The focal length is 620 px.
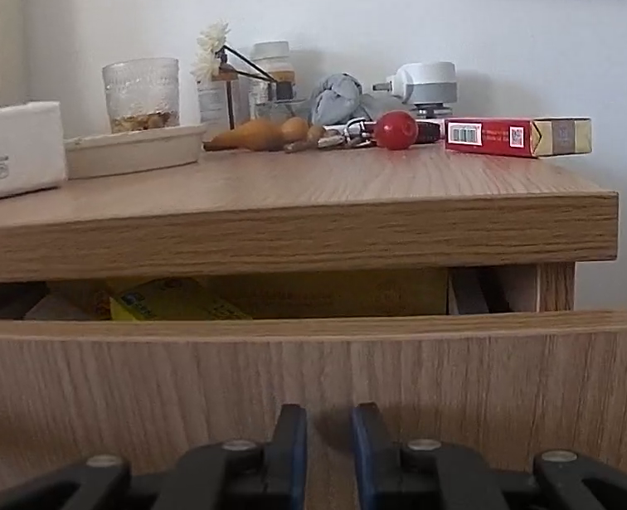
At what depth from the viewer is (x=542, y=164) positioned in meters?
0.304

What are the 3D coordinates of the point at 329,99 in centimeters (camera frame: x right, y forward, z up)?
(1.5, 57.6, 14.8)

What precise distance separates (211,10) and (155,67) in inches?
5.46

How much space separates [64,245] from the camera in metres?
0.234

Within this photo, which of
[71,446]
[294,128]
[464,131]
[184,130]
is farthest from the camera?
[294,128]

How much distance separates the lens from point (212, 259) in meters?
0.226

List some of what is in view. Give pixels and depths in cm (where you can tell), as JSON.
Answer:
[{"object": "red ball", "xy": [396, 129], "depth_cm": 43.5}, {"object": "glass", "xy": [142, 92]}, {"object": "shallow dish", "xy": [136, 148], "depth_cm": 43.4}, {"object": "red box", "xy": [517, 136], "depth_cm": 33.3}]

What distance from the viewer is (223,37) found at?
56.2 cm

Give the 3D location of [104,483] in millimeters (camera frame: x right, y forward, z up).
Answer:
(-30, 80, -32)

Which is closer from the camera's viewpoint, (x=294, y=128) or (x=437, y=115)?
(x=294, y=128)

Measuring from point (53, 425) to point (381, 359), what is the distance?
9.9 centimetres

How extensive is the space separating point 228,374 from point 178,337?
0.016 meters

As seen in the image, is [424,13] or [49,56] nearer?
[424,13]

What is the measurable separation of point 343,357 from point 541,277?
11.5 centimetres

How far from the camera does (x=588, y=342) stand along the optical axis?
5.28 inches

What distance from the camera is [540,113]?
2.092 feet

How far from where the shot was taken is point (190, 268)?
0.229 m

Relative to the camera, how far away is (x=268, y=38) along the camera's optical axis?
2.140 feet
